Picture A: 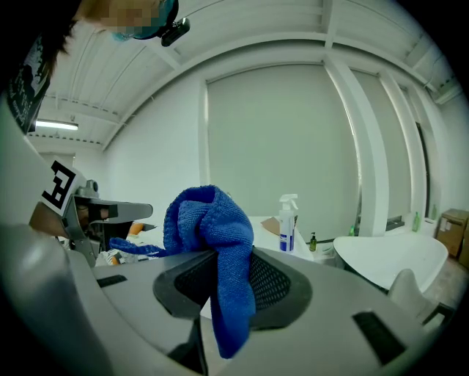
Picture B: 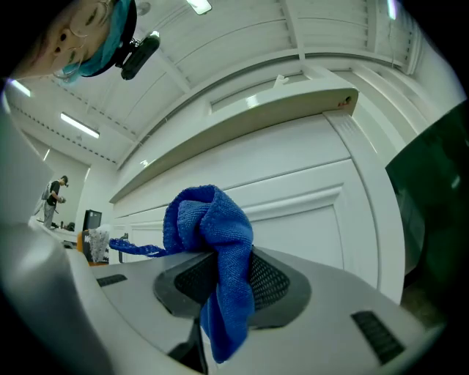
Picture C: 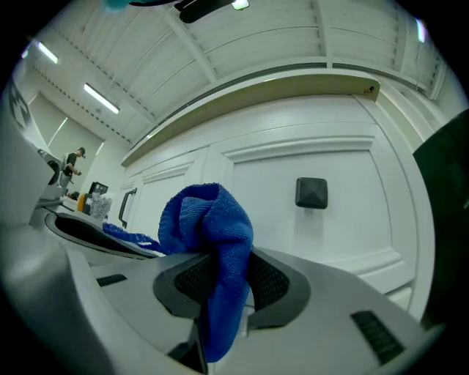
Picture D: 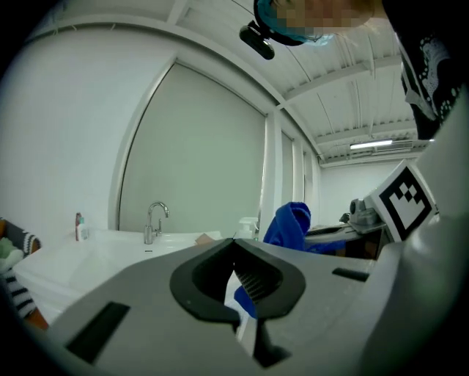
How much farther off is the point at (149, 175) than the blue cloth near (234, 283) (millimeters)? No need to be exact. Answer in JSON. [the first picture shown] {"result_mm": 1182}
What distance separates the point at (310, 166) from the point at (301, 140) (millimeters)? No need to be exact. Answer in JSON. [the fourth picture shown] {"result_mm": 770}
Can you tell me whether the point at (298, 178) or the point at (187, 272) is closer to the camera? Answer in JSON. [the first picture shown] {"result": "point at (187, 272)"}
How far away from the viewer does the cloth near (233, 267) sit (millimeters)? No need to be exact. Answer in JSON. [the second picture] {"result_mm": 83}
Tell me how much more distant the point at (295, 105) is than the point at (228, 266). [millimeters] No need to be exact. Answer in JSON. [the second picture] {"result_mm": 47}
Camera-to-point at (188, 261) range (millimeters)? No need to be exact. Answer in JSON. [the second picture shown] {"result_mm": 65}
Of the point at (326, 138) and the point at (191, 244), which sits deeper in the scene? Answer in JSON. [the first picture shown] {"result": "point at (326, 138)"}
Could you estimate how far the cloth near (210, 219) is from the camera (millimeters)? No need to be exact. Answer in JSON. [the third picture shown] {"result_mm": 80}
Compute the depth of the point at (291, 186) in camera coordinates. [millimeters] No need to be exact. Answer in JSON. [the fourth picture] {"result_mm": 1997}
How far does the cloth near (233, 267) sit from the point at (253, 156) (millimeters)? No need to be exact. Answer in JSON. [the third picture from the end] {"result_mm": 144}
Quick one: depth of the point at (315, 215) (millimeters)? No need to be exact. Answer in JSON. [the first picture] {"result_mm": 876}
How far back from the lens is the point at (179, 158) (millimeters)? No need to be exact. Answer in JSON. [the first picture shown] {"result_mm": 1074}
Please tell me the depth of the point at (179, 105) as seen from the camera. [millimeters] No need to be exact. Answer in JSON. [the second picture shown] {"result_mm": 1601}
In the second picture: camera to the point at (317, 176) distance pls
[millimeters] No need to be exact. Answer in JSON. {"result_mm": 116}
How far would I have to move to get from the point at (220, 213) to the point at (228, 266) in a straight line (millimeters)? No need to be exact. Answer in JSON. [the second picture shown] {"result_mm": 46}
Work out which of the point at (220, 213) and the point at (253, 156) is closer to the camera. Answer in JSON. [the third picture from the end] {"result": "point at (220, 213)"}
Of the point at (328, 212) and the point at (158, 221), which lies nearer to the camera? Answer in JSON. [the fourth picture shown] {"result": "point at (158, 221)"}
